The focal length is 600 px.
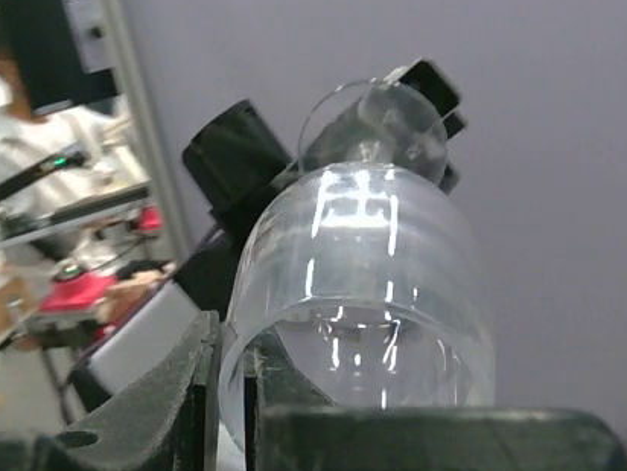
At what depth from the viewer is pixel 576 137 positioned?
2.209 ft

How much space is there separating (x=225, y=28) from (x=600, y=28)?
0.398 meters

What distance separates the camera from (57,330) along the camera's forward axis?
4.875 feet

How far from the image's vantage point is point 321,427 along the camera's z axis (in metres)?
0.040

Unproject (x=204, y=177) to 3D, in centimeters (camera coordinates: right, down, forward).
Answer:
(-7.9, -4.1, 42.8)

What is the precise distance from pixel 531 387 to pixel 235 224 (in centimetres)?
54.4

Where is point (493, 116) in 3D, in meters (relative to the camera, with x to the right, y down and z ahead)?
(0.197, -0.130, 0.683)

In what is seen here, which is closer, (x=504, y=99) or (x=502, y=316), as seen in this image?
(x=504, y=99)

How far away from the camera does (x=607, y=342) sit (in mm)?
759

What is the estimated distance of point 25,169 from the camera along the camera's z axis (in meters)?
1.423

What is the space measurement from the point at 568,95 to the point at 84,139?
52.49 inches

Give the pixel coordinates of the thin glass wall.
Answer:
(364, 291)

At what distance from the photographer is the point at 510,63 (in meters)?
0.657

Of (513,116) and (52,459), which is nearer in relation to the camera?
(52,459)

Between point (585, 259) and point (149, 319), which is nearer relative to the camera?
point (149, 319)

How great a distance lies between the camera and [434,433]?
4.0cm

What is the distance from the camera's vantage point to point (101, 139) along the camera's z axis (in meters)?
1.656

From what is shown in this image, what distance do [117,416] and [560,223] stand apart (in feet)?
2.311
